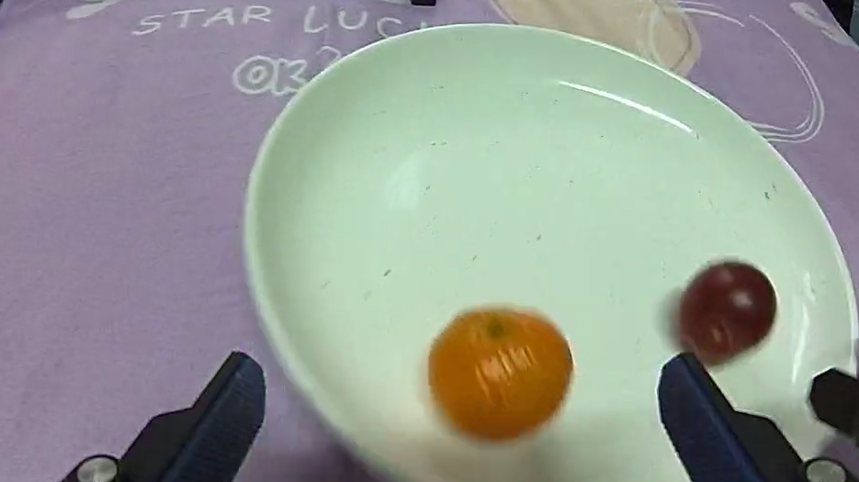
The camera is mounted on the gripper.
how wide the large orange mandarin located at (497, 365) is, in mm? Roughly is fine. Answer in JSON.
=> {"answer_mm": 42}
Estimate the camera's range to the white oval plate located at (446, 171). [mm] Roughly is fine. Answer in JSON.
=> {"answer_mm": 250}
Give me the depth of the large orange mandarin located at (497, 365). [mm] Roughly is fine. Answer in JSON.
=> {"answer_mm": 155}
